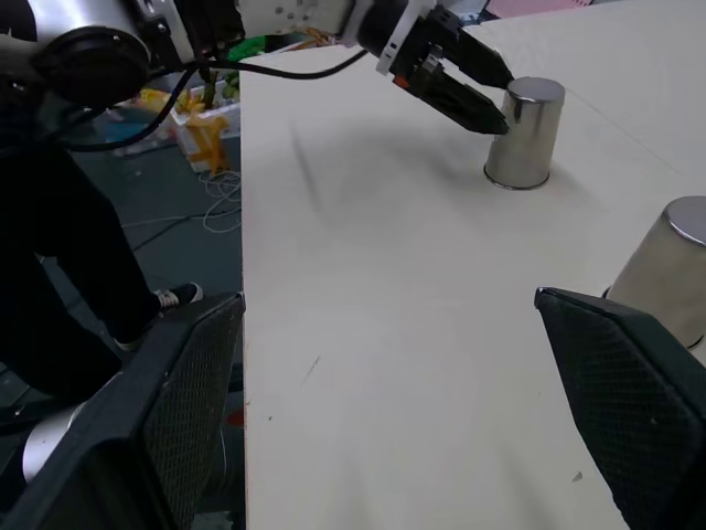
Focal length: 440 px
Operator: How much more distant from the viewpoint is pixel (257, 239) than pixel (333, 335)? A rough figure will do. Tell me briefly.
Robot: About 72 mm further away.
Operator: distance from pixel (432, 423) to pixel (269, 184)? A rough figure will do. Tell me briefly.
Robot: It's about 262 mm.
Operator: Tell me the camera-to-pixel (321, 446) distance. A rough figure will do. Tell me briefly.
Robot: The camera is 233 mm from pixel (321, 446).
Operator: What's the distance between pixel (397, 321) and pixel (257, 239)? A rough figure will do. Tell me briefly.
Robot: It's about 139 mm.
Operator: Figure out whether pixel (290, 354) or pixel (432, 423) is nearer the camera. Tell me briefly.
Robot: pixel (432, 423)
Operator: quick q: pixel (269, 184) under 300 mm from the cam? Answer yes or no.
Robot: no
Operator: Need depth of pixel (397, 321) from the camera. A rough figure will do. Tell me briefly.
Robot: I'd say 284 mm.
